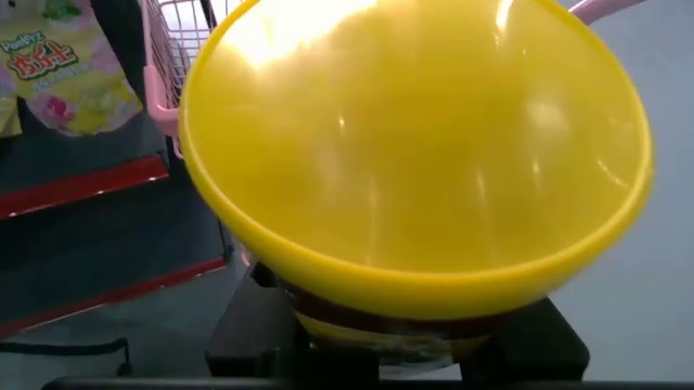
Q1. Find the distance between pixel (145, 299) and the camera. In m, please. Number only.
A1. 0.894

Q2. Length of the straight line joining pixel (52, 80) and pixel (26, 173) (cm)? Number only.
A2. 15.6

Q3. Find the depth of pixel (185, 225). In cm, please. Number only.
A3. 92.4

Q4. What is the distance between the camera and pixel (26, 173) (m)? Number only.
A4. 0.539

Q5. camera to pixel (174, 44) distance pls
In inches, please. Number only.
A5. 20.2

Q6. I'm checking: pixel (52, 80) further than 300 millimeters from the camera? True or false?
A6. true

